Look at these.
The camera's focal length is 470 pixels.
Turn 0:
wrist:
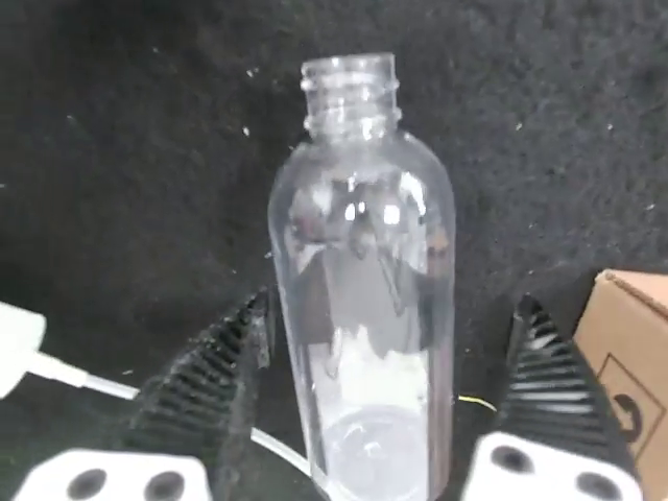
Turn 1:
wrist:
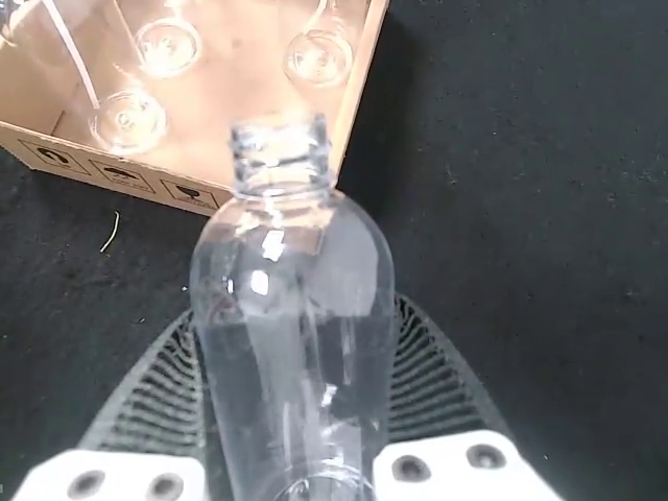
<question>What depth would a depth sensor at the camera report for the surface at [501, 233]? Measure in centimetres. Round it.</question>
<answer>24 cm.</answer>
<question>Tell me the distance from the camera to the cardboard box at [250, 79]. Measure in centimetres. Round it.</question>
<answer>26 cm.</answer>
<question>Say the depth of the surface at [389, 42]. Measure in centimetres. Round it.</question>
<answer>27 cm.</answer>
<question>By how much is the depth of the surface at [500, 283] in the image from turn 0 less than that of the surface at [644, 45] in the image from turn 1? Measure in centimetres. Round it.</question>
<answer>13 cm.</answer>
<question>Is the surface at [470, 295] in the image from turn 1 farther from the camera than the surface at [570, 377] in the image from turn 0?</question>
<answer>Yes.</answer>
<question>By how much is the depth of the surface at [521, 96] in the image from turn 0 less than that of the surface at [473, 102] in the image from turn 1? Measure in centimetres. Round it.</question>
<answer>14 cm.</answer>
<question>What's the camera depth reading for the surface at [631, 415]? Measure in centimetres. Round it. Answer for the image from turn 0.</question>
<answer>13 cm.</answer>
